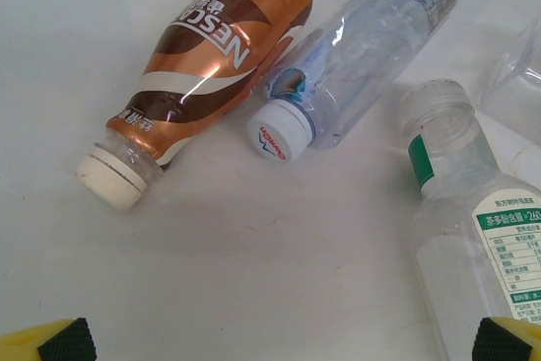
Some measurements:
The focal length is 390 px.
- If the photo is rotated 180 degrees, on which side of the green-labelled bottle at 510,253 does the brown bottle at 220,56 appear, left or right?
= right
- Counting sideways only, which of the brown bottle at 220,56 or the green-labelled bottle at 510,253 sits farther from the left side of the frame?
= the green-labelled bottle
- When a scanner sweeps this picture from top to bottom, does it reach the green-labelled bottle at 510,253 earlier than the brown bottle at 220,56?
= no
